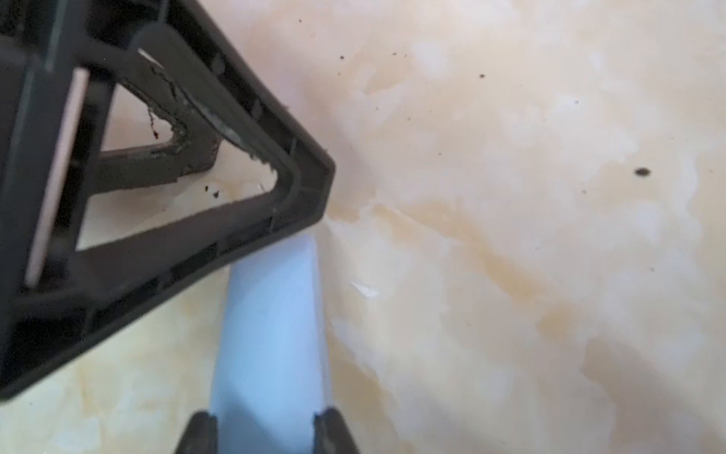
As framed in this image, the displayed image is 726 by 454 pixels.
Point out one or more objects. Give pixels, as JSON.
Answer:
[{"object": "small light-blue stapler", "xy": [272, 348]}]

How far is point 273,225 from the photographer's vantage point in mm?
109

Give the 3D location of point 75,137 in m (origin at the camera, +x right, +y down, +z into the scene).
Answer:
(-0.042, -0.012, 0.067)

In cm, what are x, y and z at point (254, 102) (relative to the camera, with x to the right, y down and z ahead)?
(-2.1, -2.2, 9.3)

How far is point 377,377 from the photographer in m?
0.143

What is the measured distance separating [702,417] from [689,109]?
0.086 meters

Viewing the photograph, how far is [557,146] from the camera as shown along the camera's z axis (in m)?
0.171

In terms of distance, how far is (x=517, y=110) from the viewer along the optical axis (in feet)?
0.574

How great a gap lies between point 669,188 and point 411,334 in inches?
3.44

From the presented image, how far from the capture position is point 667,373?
0.151 metres

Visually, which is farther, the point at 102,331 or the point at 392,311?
the point at 392,311

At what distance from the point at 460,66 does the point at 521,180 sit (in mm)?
42

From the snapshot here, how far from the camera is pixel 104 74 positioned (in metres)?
0.066

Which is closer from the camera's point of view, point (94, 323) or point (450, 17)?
point (94, 323)

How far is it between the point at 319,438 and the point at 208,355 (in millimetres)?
60

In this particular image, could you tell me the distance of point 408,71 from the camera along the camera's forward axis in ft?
0.581

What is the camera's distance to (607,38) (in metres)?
0.188

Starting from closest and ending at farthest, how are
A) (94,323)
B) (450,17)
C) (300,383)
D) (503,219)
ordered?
(94,323), (300,383), (503,219), (450,17)
